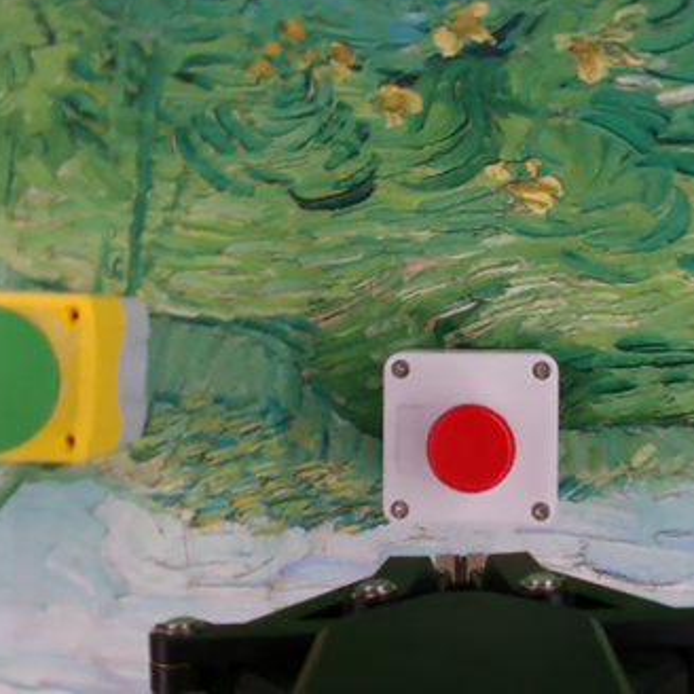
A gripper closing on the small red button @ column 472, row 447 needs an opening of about 1.3 inches.
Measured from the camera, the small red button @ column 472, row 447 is 14.6 inches away.
